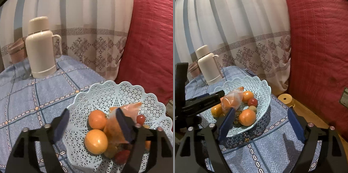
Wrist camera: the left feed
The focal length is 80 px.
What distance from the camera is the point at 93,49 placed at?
649 mm

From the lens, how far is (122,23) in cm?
61.0

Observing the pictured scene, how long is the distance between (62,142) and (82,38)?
54.6 cm

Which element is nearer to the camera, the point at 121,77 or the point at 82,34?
the point at 82,34

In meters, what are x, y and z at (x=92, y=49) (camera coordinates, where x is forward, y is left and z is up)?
(0.652, -0.047, 0.318)

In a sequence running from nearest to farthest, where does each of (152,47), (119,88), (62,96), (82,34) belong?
1. (119,88)
2. (62,96)
3. (82,34)
4. (152,47)

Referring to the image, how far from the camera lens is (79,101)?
0.15m

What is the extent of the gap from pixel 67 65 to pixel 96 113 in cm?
29.2

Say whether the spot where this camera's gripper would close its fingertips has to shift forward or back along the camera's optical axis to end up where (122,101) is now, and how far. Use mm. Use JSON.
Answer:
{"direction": "forward", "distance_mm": 62}

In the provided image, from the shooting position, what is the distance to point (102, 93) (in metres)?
0.19

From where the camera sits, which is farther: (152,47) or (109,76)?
(109,76)

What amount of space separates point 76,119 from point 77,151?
0.195ft

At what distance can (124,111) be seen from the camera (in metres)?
0.12

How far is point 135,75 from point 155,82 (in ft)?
0.84

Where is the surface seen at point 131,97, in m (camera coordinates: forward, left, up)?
(0.185, -0.115, -0.029)

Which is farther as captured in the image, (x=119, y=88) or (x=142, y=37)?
(x=142, y=37)

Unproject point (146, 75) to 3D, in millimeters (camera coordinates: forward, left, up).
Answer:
(692, -630, 125)

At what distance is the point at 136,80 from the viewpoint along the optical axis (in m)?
0.80

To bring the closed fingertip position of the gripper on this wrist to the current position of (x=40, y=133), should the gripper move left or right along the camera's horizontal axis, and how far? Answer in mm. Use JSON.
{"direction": "left", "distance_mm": 54}

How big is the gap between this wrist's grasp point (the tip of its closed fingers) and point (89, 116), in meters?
0.02

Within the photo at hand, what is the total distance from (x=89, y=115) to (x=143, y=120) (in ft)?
0.40

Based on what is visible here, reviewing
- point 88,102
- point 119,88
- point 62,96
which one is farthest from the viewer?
point 62,96

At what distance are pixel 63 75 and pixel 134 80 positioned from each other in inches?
32.69

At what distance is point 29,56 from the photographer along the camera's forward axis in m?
0.25

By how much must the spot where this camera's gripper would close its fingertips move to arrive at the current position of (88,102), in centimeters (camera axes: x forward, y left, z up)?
(4.0, 0.5, 0.2)

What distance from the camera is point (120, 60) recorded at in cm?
93.4

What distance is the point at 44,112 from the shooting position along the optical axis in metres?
0.18
